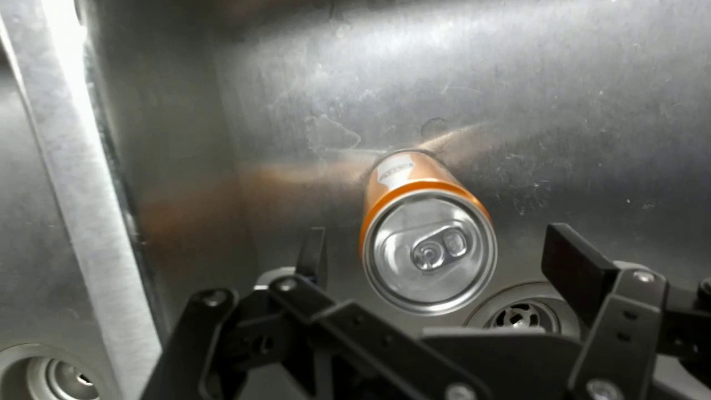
(1) The spot at (512,273) — depth? (in mm) No need to be exact.
Solution: 276
(2) Quick one: the spot at (28,60) or the spot at (625,65), which is farther out from the camera?
Solution: spot at (625,65)
(3) Given 600 millimeters, is the spot at (50,279) nearer the camera than that? True or false?
Solution: true
